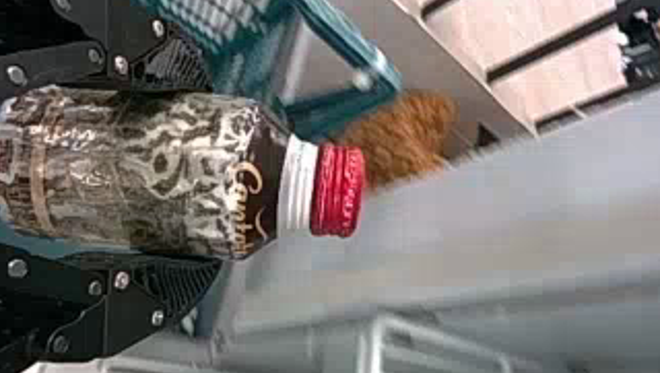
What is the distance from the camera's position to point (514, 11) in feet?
5.062

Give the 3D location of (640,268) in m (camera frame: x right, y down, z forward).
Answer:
(0.140, 0.037, 0.194)

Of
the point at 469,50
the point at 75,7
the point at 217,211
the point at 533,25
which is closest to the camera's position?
the point at 75,7

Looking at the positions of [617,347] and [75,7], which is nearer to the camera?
[75,7]

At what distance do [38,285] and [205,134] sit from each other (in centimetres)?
6.0

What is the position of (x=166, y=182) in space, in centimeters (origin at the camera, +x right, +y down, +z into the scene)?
(-5.1, -0.1, 14.3)

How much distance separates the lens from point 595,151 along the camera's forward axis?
162 millimetres

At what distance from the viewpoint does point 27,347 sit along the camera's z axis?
0.107 meters

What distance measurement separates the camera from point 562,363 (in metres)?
0.434

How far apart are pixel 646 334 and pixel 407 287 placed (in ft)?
0.615

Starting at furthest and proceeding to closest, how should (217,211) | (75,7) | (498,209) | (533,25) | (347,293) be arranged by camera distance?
(533,25)
(347,293)
(498,209)
(217,211)
(75,7)

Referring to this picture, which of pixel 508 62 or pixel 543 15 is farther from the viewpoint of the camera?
pixel 543 15

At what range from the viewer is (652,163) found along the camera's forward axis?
145mm

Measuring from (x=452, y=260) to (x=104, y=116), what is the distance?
0.157 m

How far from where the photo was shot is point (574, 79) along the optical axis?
1.813 meters

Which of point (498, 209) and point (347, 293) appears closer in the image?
point (498, 209)

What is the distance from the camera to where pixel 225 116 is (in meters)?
0.146

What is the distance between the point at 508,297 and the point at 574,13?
2548 millimetres

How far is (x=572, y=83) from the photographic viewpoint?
178.1 cm

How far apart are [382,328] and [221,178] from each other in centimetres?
17.9

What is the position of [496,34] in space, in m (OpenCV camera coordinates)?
(0.516, -0.475, 1.341)

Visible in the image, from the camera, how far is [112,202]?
14.9 centimetres

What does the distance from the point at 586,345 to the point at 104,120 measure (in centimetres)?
37.1
